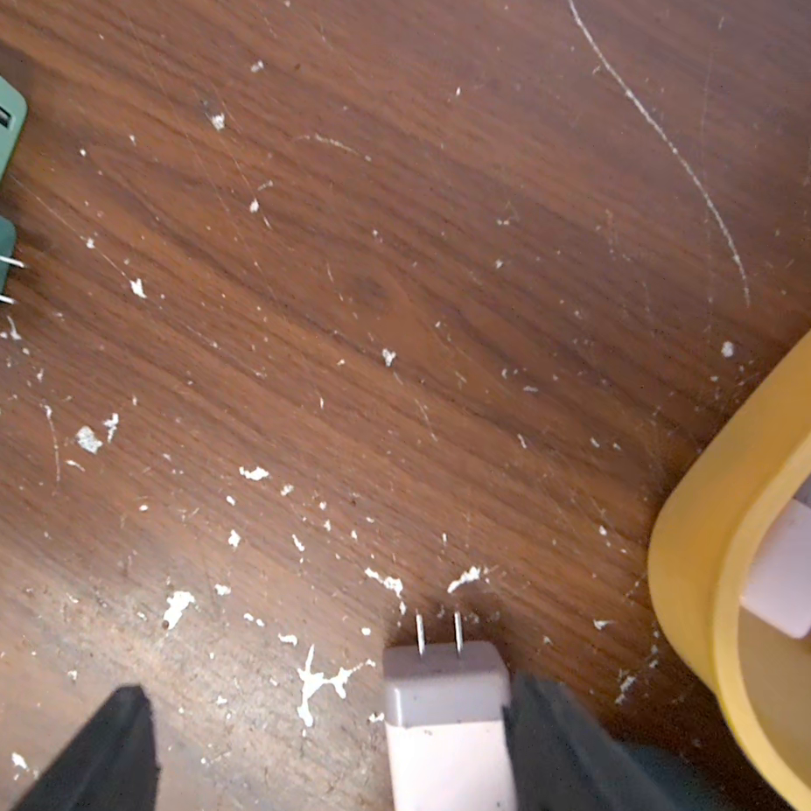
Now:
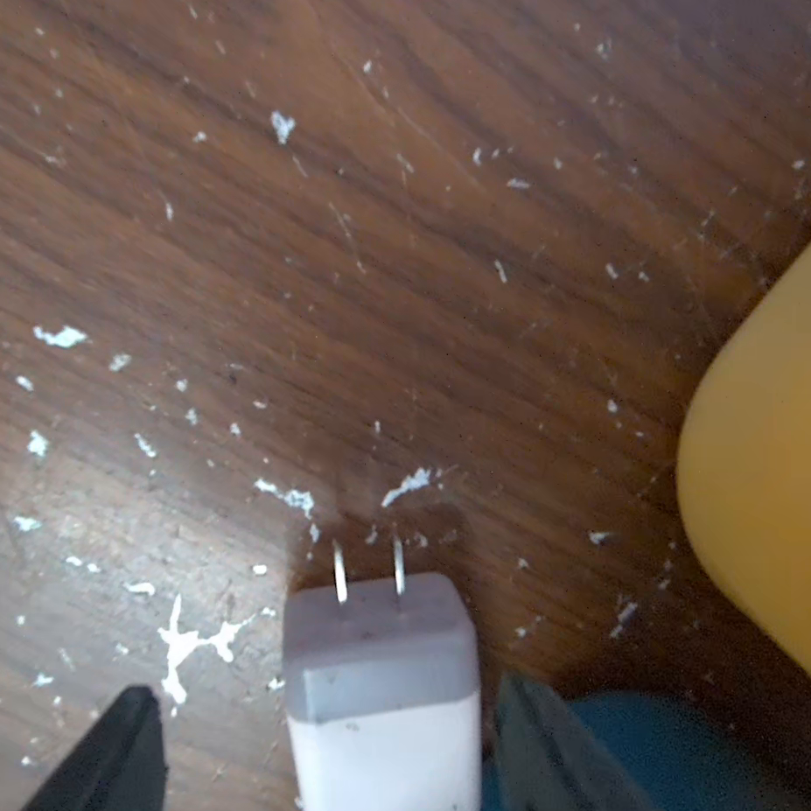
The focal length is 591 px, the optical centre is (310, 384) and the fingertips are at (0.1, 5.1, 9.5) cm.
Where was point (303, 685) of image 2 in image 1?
[395, 699]
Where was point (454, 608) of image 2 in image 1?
[496, 660]
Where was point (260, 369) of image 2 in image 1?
[370, 497]
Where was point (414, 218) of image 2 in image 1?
[466, 408]
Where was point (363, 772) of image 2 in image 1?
[435, 768]
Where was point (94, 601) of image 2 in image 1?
[258, 646]
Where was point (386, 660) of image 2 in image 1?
[449, 687]
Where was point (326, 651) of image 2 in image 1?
[410, 679]
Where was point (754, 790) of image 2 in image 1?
out of view
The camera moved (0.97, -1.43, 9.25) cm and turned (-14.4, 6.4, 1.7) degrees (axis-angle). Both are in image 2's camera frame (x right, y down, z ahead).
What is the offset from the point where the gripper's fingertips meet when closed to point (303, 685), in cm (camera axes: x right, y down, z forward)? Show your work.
In image 1: (395, 699)
Lens distortion: small
Without the rotation = (395, 699) rotated by (14.4, -6.4, -1.7) degrees = (330, 524)
Disparity in y = 524 − 685 = -161 px
Pixels from centre = 524 − 384 = 140 px
Depth = (focal length × move down − pixels from centre × move ahead) / disparity = (591 × (-1.43) − 140 × 9.25) / (-161) = (-845.13 − 1295) / (-161) = -2140.13 / (-161) = 13.3 cm
Right of the camera ≈ -0.2 cm
Down from the camera ≈ 6.3 cm
From the fingertips = (right, down, depth) − fingertips = (-0.2, 6.3, 13.3) − (0.1, 5.1, 9.5) = (-0.3, 1.2, 3.8) cm
Between the fingers? no
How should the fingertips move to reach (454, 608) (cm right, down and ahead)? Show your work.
In image 1: (496, 660)
Lens distortion: small, but non-square pixels can throw off triangulation
Depth by eye ≈ 13.7 cm
Right of the camera ≈ 3.3 cm
Down from the camera ≈ 4.8 cm
From the fingertips = (right, down, depth) − fingertips = (3.3, 4.8, 13.7) − (0.1, 5.1, 9.5) = (3.2, -0.3, 4.2) cm
Between the fingers? no
